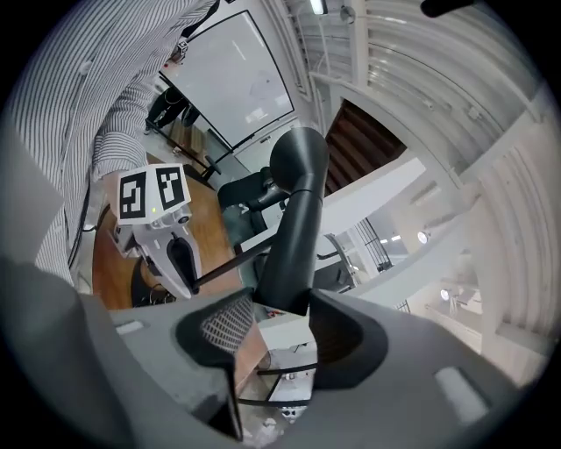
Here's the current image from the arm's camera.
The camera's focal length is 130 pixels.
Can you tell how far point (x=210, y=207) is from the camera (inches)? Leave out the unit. 29
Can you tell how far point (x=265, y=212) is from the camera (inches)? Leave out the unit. 87
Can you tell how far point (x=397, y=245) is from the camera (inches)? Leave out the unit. 155
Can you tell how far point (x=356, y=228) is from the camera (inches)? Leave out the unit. 203
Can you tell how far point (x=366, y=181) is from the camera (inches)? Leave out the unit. 45
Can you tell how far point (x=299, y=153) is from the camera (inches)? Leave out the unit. 6
